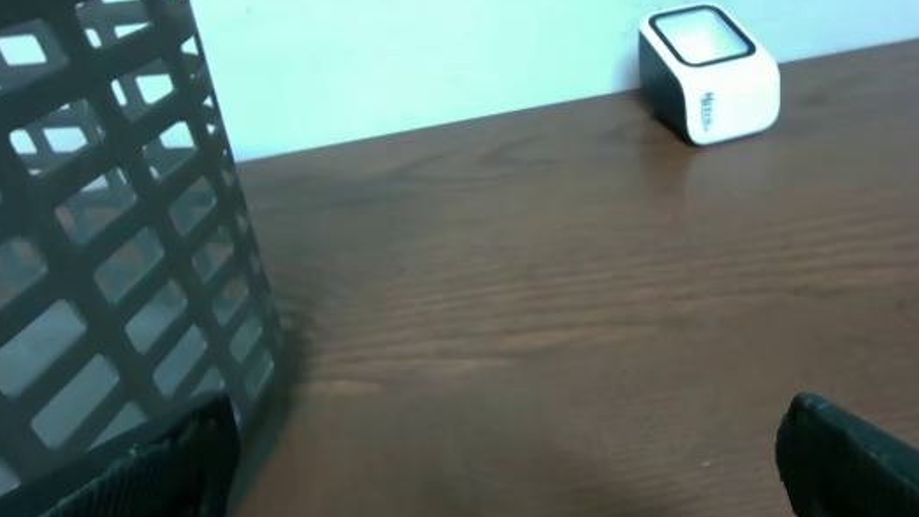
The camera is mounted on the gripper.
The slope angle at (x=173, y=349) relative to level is 86°.
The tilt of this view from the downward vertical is 54°.
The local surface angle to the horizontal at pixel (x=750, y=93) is 84°.
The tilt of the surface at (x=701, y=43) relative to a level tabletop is 20°.
